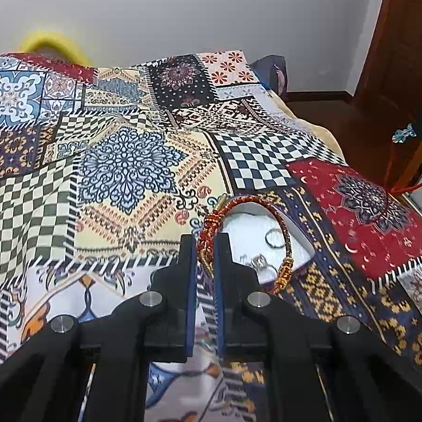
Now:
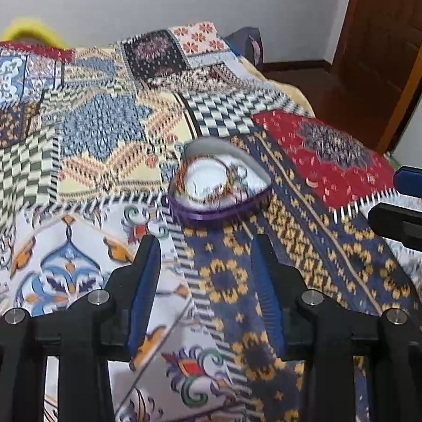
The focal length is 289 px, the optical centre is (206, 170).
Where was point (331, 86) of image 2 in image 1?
[350, 117]
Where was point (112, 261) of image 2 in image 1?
hidden
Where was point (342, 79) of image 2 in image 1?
[362, 111]
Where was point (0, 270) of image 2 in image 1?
[8, 327]
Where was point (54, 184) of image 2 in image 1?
[71, 235]
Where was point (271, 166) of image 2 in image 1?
[310, 228]
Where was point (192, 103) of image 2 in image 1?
[226, 148]
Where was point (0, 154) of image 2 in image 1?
[10, 183]
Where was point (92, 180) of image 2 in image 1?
[114, 234]
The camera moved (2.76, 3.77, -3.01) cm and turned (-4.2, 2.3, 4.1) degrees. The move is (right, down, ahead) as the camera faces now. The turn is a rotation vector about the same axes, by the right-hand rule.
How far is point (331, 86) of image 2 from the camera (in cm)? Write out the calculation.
Same point in image 1: (350, 117)
Lens distortion: too large to triangulate
Depth ≈ 192.5 cm
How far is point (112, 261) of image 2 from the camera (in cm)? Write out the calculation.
Same point in image 1: hidden, so can't triangulate
Depth ≈ 22.2 cm
